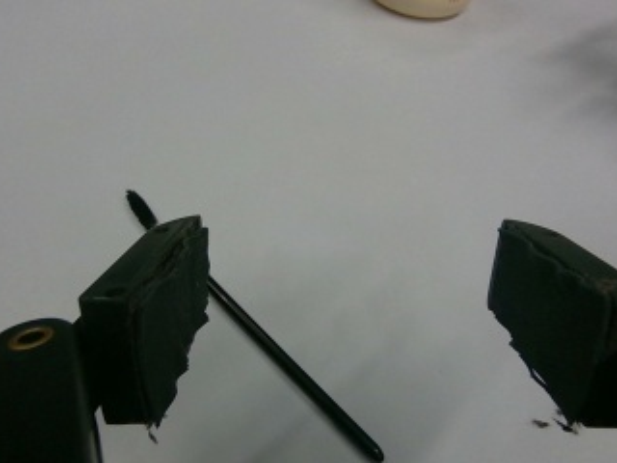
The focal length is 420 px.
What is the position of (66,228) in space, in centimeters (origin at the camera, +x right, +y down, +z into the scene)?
(-11.9, -0.1, 20.5)

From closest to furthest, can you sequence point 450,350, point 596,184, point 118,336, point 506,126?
point 118,336, point 450,350, point 596,184, point 506,126

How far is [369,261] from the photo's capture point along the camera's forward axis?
0.210m

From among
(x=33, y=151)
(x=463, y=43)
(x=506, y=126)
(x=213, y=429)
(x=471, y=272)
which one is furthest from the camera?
(x=463, y=43)

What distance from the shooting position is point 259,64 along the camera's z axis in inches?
11.95

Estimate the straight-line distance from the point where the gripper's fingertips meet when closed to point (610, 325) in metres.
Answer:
0.061

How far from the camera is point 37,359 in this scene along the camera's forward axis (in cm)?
6.1

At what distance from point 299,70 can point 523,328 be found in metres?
0.261

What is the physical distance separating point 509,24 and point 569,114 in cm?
12.8

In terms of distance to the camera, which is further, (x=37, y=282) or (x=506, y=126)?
(x=506, y=126)

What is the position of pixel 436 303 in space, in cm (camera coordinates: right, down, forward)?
(6.1, 3.5, 19.9)

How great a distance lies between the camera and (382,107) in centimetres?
28.7

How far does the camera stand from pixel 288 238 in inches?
8.42

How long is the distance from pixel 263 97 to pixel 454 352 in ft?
0.645

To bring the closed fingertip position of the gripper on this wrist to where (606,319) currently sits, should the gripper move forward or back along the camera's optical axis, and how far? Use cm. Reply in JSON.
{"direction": "back", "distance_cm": 4.6}

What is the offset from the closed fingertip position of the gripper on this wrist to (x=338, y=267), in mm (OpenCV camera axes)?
(5, 10, 93)

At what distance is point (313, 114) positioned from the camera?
27.4cm

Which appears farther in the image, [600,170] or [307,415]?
[600,170]

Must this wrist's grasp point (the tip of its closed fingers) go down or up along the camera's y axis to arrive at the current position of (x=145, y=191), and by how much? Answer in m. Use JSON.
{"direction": "up", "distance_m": 0.029}

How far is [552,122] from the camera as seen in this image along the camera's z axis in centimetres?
29.5

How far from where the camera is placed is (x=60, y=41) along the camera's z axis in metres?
0.298

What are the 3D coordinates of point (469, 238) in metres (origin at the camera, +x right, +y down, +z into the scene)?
(0.087, 0.004, 0.225)

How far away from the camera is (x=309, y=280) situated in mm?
200

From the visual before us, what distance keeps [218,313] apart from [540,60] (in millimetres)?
333

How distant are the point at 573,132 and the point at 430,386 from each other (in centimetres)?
22.2

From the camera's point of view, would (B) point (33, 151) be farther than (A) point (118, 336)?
Yes
